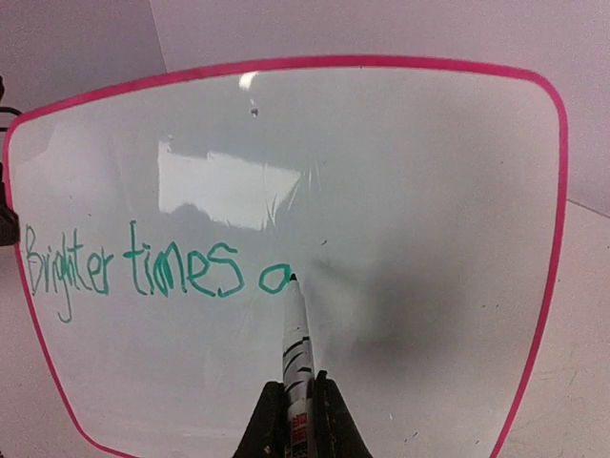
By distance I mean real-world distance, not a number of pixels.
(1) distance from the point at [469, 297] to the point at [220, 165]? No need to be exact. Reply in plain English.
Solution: Somewhere around 130 mm.
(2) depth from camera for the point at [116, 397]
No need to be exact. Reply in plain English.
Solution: 196 mm from the camera.
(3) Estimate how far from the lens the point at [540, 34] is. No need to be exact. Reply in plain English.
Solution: Approximately 323 mm.
